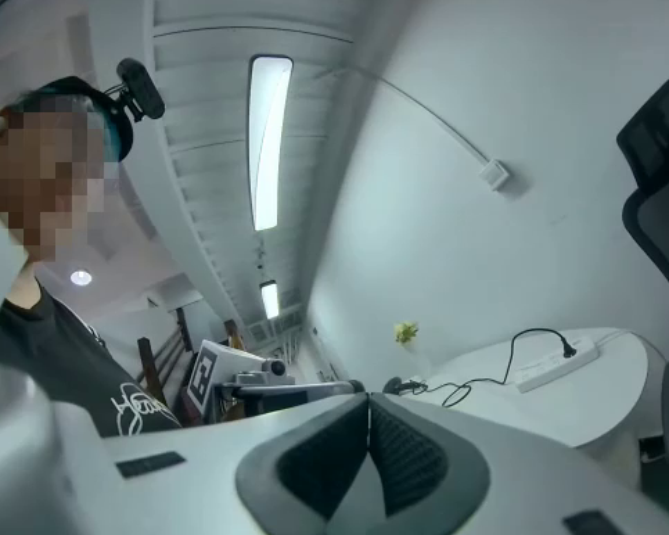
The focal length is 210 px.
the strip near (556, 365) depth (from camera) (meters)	0.31
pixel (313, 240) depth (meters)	2.64
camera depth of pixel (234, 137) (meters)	1.44
